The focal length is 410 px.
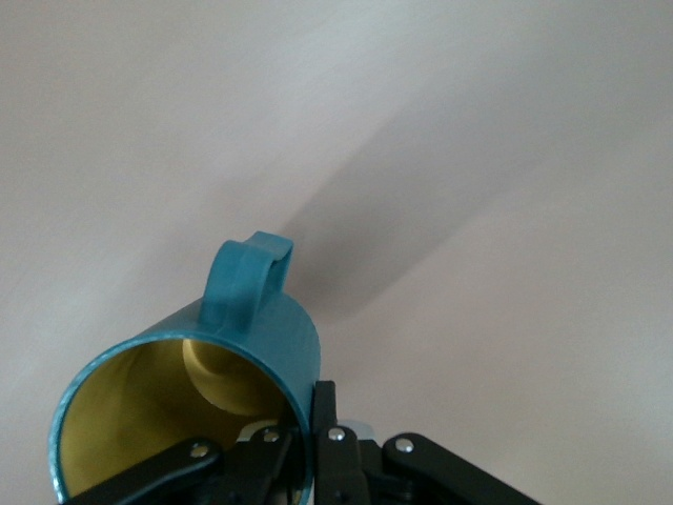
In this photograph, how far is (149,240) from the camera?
0.256 metres

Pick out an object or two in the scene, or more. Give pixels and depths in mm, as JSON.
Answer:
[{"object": "cup", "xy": [237, 342], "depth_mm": 125}]

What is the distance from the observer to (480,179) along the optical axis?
0.259 m

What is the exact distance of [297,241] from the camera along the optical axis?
0.859ft

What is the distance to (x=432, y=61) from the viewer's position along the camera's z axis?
0.238 meters

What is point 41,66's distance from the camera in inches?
8.93

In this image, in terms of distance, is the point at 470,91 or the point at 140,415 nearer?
the point at 140,415

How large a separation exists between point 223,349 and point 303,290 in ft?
0.262

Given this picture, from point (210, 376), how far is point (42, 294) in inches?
5.71

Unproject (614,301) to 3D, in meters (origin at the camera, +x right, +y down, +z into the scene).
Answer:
(0.196, 0.034, 0.287)

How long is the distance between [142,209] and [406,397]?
22.1 centimetres

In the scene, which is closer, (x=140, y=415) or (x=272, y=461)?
(x=272, y=461)

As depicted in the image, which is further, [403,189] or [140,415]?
[403,189]

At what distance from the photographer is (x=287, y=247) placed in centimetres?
19.0

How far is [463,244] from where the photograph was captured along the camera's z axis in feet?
0.884

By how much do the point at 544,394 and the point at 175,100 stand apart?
32.4 cm

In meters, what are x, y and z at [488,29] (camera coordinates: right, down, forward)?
(0.087, -0.131, 0.235)

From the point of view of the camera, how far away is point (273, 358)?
0.133 metres
